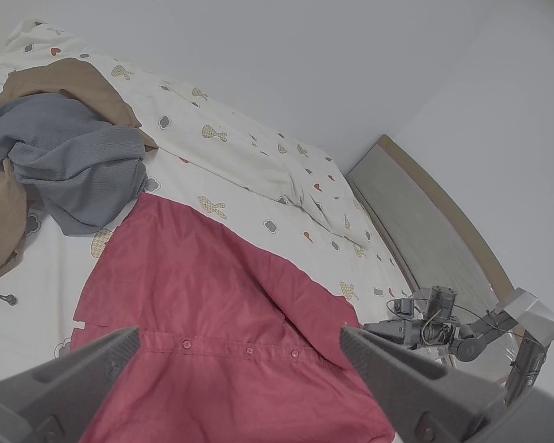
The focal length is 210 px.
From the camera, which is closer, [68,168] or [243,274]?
[68,168]

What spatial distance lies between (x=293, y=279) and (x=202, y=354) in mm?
210

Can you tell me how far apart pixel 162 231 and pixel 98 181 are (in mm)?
141

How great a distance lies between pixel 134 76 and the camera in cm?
55.9

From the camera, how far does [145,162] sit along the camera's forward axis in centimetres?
44.4

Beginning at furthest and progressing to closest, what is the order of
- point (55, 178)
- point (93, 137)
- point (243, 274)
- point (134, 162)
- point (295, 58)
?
point (295, 58)
point (243, 274)
point (134, 162)
point (93, 137)
point (55, 178)

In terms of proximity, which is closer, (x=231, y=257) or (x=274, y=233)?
(x=231, y=257)

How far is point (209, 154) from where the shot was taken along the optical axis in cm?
59.4

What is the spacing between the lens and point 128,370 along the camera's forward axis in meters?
0.182

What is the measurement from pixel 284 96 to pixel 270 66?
0.552 ft

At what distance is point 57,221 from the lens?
0.718 feet

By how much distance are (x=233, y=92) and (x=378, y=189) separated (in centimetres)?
100.9

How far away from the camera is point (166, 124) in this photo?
1.834 ft

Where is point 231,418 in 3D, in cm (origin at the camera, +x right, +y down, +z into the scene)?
(-5.0, 26.8, 22.1)

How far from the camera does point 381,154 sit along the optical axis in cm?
134.2

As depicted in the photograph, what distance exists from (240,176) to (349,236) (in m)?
0.470

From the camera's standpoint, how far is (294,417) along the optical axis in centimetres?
26.9

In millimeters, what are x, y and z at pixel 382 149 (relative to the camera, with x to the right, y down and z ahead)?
(710, -472, 1346)

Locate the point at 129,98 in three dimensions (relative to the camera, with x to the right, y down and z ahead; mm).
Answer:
(-453, -404, 522)

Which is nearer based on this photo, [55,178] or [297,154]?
[55,178]

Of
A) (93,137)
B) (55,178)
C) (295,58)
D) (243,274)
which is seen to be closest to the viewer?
(55,178)

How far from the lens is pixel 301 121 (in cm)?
112.9

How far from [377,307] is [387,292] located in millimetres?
157
